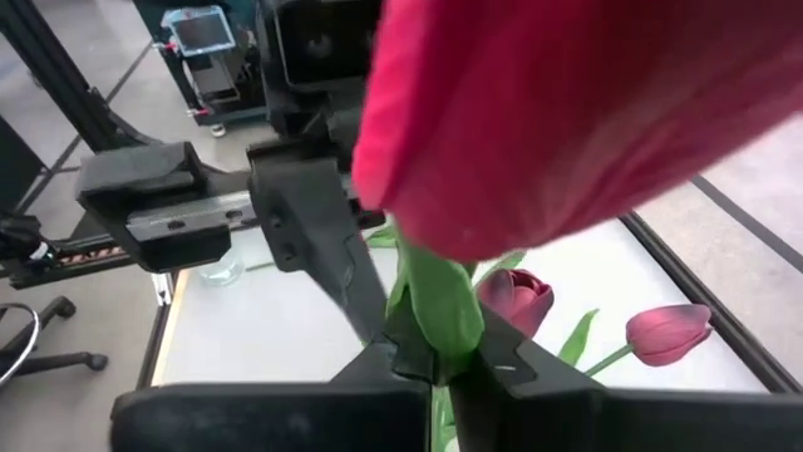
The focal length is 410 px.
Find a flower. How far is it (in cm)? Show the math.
Pixel: (668, 328)
Opposite edges: (665, 306), (674, 362)
Apparent size = √((674 − 665)² + (362 − 306)²) = 57 px
Physical size ≈ 3.2 cm
Distance = focal length × physical size ÷ apparent size = 410 × 3.2 ÷ 57 = 23.0 cm
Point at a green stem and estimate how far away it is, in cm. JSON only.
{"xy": [622, 352], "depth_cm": 24.9}
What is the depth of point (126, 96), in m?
3.32
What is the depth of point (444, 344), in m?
0.07
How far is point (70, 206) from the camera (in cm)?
234.4
